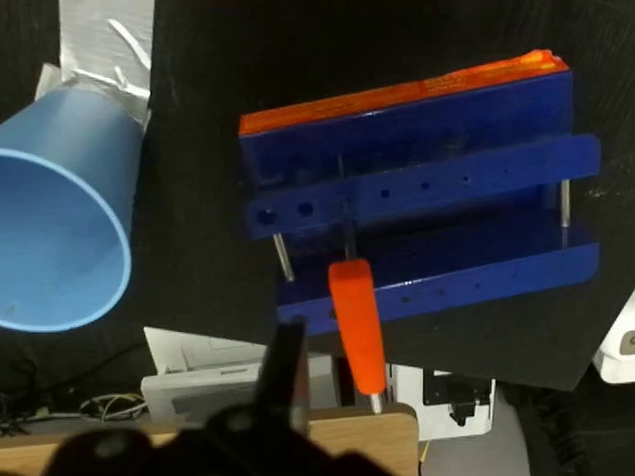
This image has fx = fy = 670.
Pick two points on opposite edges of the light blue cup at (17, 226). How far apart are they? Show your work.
Real size ≈ 10.1 cm
Endpoints: (8, 327), (28, 106)
Size in the image = sqrt((28 - 8)^2 + (327 - 106)^2) = 222 px
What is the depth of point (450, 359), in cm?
52.7
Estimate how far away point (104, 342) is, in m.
1.697
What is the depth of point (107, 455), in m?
0.101
